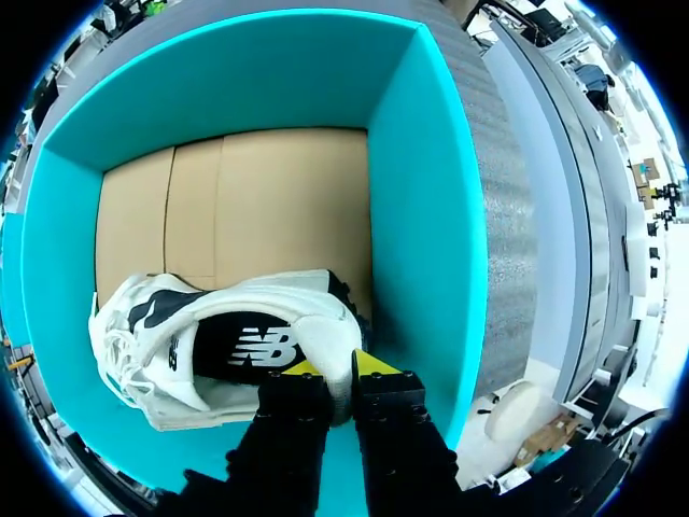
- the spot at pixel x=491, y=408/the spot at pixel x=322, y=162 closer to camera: the spot at pixel x=322, y=162
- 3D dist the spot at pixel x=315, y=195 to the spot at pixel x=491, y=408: 1.183 metres
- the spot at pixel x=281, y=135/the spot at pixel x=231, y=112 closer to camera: the spot at pixel x=231, y=112
